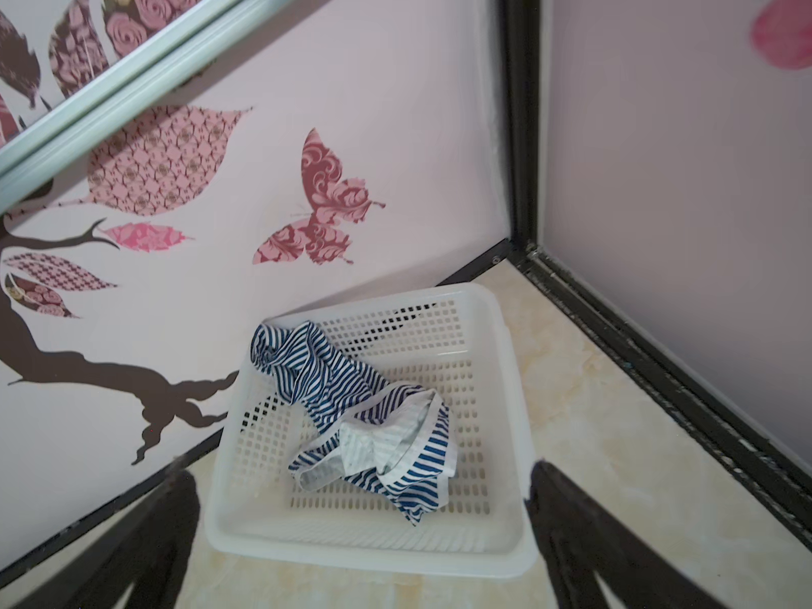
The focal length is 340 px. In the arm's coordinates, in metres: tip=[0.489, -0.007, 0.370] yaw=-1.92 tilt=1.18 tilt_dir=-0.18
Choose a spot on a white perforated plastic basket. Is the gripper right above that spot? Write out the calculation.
White perforated plastic basket: pixel (511, 390)
Spot straight below the gripper: (483, 550)
Offset right in the image: about 0.053 m
Offset up in the image: about 0.117 m
Image right, in the arm's axes = (cos(yaw), sin(yaw)) = (cos(-1.92), sin(-1.92)) = (-0.342, -0.940)
Image up, in the arm's axes = (-sin(yaw), cos(yaw)) = (0.940, -0.342)
Move = offset right * image right + offset up * image up = 0.053 * (-0.342, -0.940) + 0.117 * (0.940, -0.342) = (0.092, -0.090) m
Target = tip + move = (0.489, -0.007) + (0.092, -0.090) = (0.581, -0.097) m
Length of the move = sqrt(0.092^2 + (-0.090)^2) = 0.129 m
Lined up (within 0.02 m)? 0.129 >= 0.02, so no
